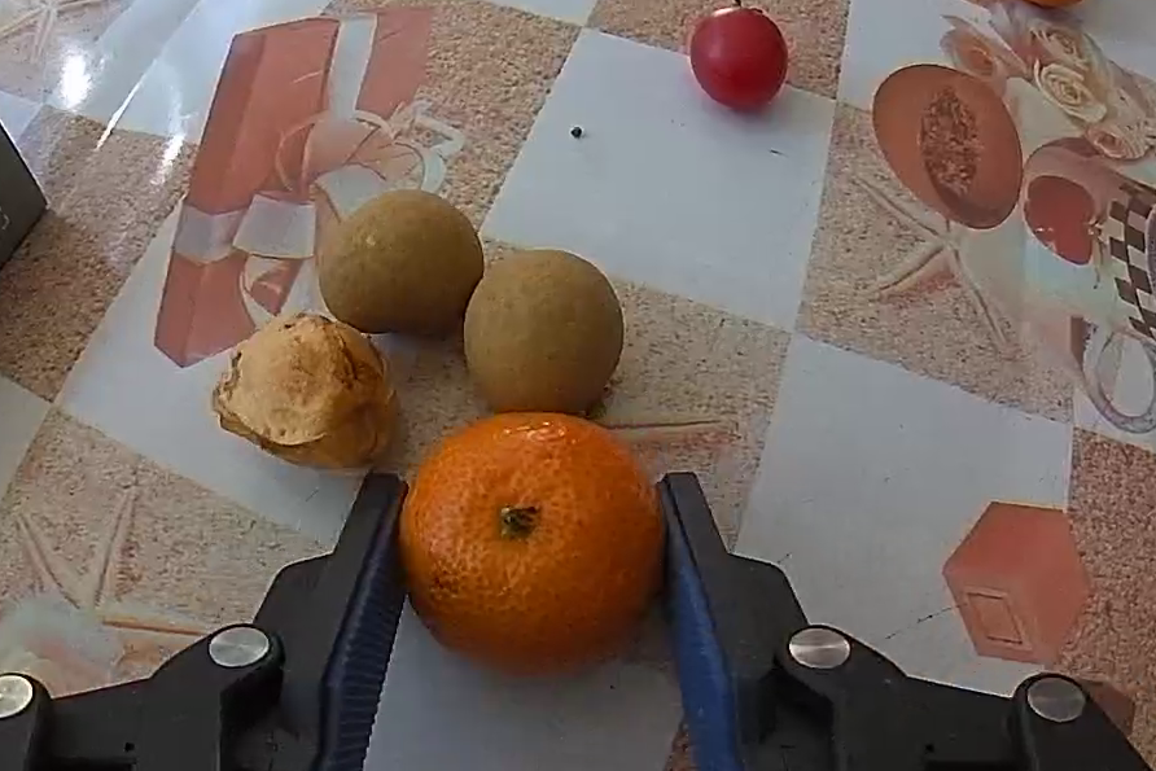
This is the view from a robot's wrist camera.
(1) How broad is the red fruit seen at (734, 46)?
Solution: 0.023 meters.
